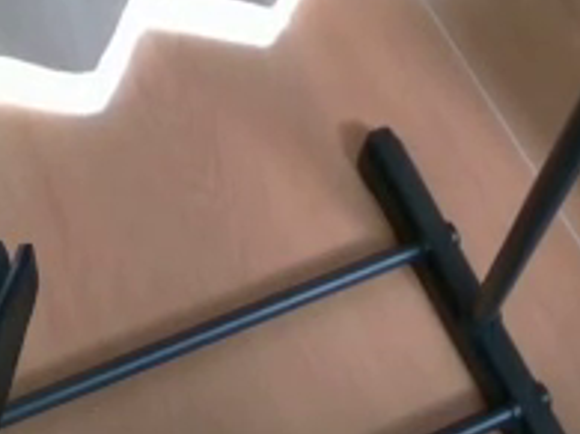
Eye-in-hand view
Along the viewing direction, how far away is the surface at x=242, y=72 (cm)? 98.0
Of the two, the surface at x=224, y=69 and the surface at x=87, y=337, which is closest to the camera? surface at x=87, y=337
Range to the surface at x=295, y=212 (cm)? 90.4
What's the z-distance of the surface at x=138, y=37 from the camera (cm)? 99.6
